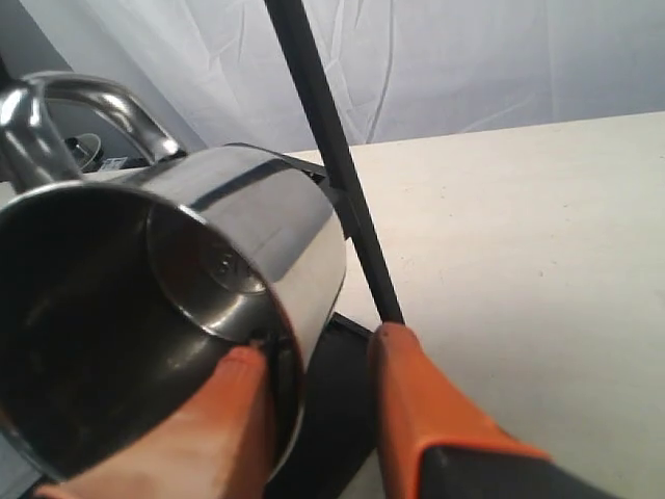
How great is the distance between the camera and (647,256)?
0.372 m

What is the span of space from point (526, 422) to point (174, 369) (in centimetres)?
23.3

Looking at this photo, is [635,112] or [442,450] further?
[635,112]

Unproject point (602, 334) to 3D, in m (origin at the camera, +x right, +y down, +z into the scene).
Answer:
(0.178, 0.069, 0.339)

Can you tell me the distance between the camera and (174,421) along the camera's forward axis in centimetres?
7.6

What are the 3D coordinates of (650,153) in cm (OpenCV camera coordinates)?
(27.7, -6.6, 44.9)

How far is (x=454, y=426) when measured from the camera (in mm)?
76

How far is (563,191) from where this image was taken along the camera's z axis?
17.52 inches

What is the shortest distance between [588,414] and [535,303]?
0.086 m

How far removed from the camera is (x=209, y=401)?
0.082 meters

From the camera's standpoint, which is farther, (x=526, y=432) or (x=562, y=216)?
(x=562, y=216)

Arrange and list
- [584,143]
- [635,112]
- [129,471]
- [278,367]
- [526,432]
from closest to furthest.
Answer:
[129,471], [278,367], [526,432], [584,143], [635,112]

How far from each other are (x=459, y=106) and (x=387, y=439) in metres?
0.575

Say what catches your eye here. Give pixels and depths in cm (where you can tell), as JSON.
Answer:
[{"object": "mug", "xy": [250, 229]}, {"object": "handle", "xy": [94, 100], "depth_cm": 14.3}]

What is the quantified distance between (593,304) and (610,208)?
0.328 feet

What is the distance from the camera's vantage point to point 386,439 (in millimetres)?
101

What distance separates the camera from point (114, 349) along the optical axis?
161 millimetres

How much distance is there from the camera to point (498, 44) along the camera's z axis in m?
0.561
